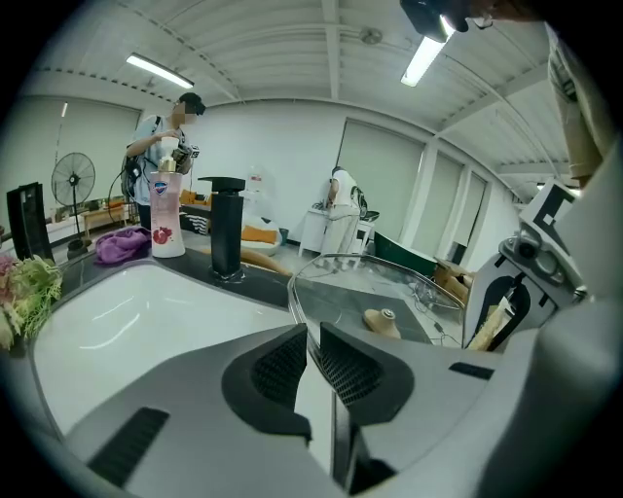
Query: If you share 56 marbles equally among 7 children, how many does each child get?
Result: Each child gets 8 marbles.
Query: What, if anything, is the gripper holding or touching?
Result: The gripper's jaws appear to be holding the rim of a clear lid with a beige knob.
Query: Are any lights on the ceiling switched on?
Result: Yes, there are bright strip lights on the ceiling.
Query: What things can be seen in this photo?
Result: White basin, black faucet, pink bottle, purple cloth, clear lid, flowers or leaves, fan, people
Query: Which one is less deep in the scene, point (428,154) or point (207,170)?
Result: Of point (207,170) and point (428,154), the one nearer the lens is point (428,154).
Query: distance camera point (230,147)
Result: Looking through the camera, point (230,147) is about 2.48 m away.
Query: Is it more than 0.09 m from the camera to the black faucet @ (228,229)? Return a boolean.
Result: true
